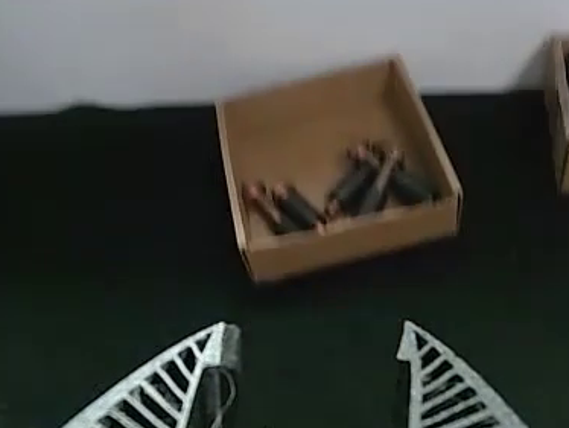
Query: What's the distance from my viewpoint to the spot at pixel <559, 9>?
A: 1.09 m
B: 0.51 m
Result: B: 0.51 m
Query: What's the distance from my viewpoint to the spot at pixel <143, 180>?
A: 0.56 m
B: 1.02 m
Result: A: 0.56 m
Query: What's the distance from my viewpoint to the spot at pixel <31, 276>?
A: 0.11 m
B: 0.24 m
C: 0.52 m
Result: C: 0.52 m
